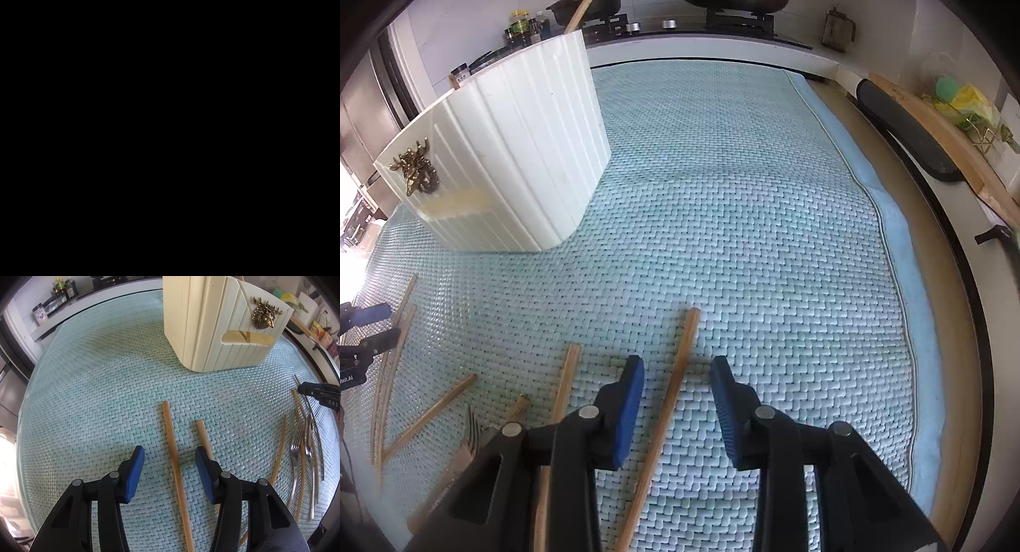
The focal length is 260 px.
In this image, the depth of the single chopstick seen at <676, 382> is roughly 4.9 inches.
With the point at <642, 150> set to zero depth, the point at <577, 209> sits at -2.3 inches.
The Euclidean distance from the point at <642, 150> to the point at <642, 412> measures 8.3 inches.
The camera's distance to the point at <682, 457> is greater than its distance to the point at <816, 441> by 1.7 inches.
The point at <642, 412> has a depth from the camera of 4.7 inches.
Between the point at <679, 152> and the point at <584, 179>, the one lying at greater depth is the point at <679, 152>.
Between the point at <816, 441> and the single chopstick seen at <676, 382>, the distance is 2.9 inches.
